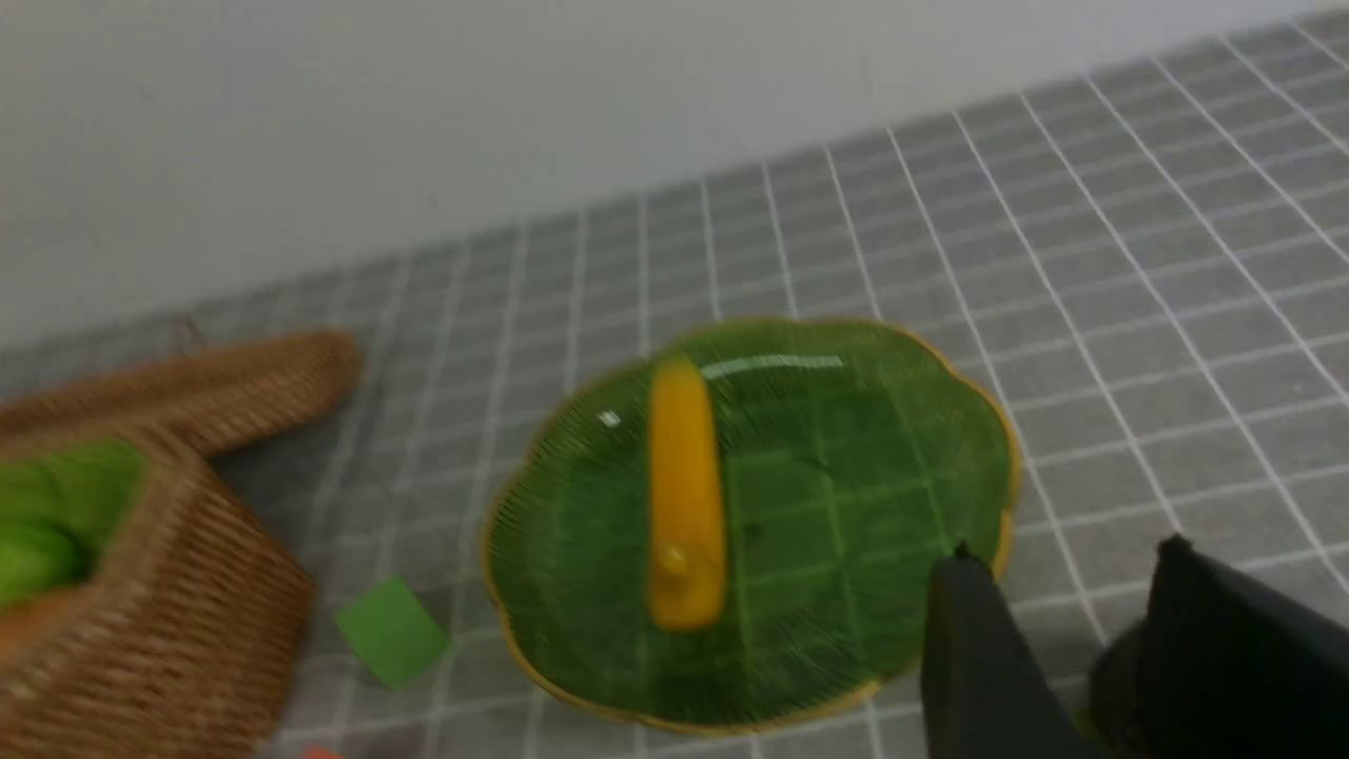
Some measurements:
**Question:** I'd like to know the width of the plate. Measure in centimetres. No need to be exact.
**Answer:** 24

